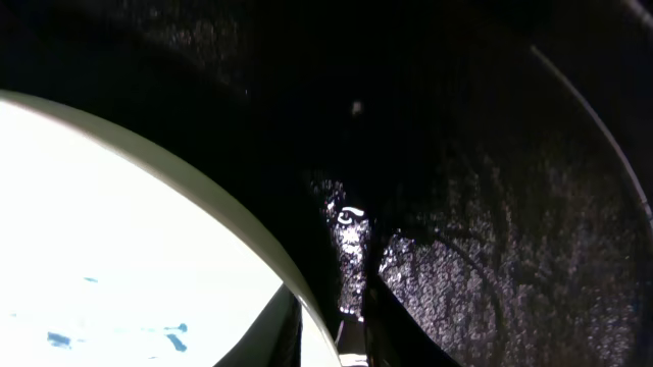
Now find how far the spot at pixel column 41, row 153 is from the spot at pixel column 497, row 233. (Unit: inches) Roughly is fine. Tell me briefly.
5 inches
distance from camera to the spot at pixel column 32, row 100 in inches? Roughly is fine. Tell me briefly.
Looks like 3 inches.
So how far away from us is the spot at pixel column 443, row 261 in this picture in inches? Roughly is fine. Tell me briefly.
About 4 inches.
